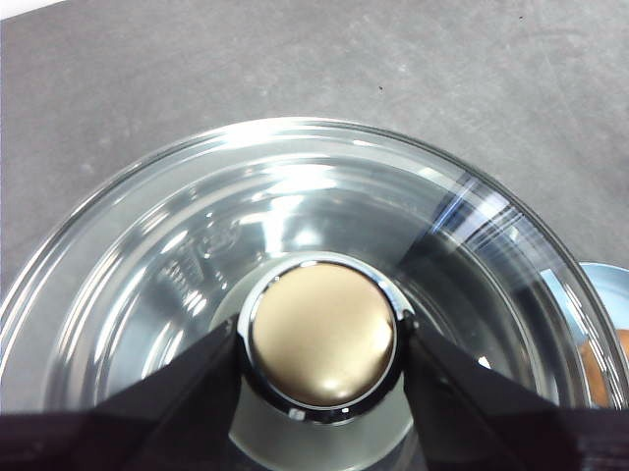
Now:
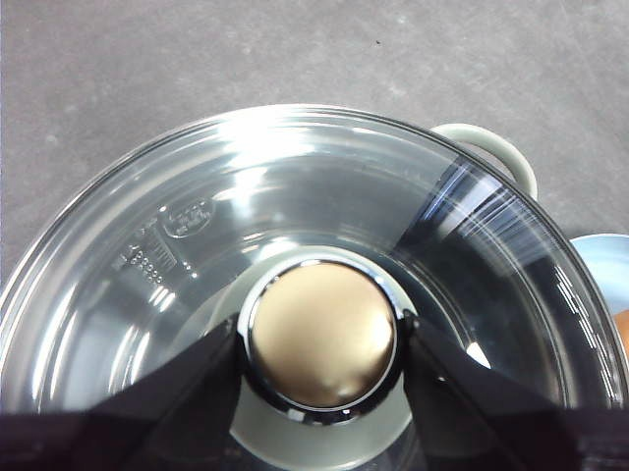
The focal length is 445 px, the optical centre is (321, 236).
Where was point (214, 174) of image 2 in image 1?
[245, 201]
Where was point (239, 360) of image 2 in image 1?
on the gripper
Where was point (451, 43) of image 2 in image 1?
[447, 90]
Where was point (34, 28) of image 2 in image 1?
[73, 68]
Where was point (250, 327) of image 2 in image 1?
moved
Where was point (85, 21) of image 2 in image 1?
[119, 63]
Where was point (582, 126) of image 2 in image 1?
[564, 165]
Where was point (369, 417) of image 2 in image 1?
moved
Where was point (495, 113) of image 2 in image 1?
[486, 152]
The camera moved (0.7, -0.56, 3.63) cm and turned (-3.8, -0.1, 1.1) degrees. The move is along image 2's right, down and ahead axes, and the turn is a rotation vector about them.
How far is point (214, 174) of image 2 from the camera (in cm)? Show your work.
Same point in image 1: (245, 201)
Lens distortion: small
With the camera's turn undone = (245, 201) rotated by (3.8, 0.1, -1.1) degrees = (244, 173)
Disparity in x = 244 - 214 = 30 px
Pixels from centre = 244 - 321 = -77 px
Depth = (focal length * move right - pixels from centre * move ahead) / disparity = (445 * 0.7 - (-77) * 3.63) / 30 = (311.5 - (-279.51)) / 30 = 591.01 / 30 = 19.7 cm
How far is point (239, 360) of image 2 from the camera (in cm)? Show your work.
Same point in image 1: it moves with the camera, so can't triangulate
Depth ≈ 11.5 cm
